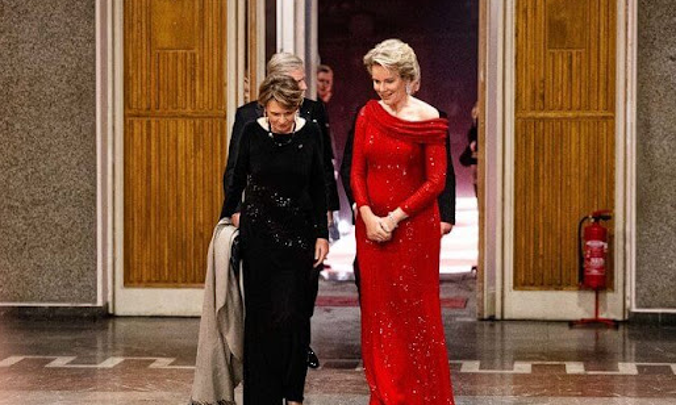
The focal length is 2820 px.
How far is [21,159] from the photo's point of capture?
1674 cm

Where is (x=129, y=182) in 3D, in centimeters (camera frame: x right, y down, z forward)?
(-124, -12, 1680)

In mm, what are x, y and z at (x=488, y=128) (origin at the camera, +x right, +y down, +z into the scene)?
(875, -432, 16388)

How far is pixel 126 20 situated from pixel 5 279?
1714 mm

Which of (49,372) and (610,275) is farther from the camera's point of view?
(610,275)

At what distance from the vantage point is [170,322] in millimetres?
16454

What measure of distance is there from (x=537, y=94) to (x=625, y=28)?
631 millimetres

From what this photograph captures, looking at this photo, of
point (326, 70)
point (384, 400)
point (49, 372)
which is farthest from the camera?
point (326, 70)

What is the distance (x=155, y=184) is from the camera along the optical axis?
16.8m

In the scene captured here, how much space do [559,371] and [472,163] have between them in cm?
817

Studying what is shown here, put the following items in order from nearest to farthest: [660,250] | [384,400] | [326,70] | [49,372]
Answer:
[384,400] < [49,372] < [660,250] < [326,70]

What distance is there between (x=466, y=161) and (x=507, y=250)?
5.00 m

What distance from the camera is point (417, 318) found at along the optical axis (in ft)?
34.0

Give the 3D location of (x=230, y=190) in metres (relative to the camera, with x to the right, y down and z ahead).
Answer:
(-0.41, -0.05, 10.88)

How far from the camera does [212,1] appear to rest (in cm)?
1656

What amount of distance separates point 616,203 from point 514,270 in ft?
2.36

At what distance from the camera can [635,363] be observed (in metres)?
13.6

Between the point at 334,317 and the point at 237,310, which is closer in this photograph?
the point at 237,310

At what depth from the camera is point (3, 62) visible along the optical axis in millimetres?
16671

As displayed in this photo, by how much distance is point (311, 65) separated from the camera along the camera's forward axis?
2313 cm

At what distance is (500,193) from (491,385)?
13.2 feet

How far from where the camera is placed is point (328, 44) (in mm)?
29575

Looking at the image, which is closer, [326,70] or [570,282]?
[570,282]
